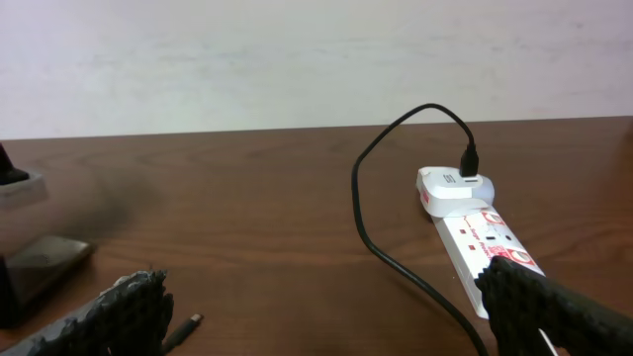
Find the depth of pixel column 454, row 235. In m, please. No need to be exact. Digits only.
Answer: 0.30
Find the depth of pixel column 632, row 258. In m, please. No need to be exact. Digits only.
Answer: 0.29
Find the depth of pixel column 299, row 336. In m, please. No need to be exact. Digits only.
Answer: 0.25
